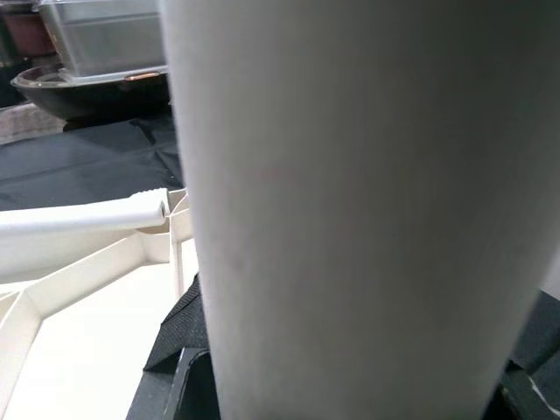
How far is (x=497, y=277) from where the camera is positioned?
0.049 metres

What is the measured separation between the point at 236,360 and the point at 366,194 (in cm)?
3.8

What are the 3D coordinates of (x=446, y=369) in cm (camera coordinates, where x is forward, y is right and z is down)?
(5.4, 2.6, 2.6)

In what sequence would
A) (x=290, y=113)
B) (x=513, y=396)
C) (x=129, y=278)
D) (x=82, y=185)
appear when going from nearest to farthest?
1. (x=290, y=113)
2. (x=513, y=396)
3. (x=129, y=278)
4. (x=82, y=185)

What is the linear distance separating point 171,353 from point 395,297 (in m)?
0.044

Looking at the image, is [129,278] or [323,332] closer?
[323,332]

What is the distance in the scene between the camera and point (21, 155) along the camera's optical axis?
56.5 centimetres

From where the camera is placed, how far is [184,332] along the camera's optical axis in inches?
2.76

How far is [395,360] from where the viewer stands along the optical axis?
5.2cm

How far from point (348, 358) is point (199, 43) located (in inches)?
1.92

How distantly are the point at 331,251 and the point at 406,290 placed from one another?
0.039 feet

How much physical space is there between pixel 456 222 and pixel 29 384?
0.257 meters

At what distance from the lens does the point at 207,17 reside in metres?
0.041

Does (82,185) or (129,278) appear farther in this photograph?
(82,185)

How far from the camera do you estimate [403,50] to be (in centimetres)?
3.7

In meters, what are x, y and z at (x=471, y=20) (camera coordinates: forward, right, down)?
(0.035, 0.019, -0.019)

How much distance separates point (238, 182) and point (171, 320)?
43 mm

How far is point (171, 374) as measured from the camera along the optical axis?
65 millimetres

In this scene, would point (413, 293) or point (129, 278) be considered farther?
point (129, 278)

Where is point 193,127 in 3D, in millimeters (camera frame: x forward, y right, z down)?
(48, -12, -11)

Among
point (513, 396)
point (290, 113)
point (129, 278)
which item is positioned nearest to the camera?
point (290, 113)

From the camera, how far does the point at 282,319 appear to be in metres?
0.053

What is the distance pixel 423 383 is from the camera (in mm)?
55
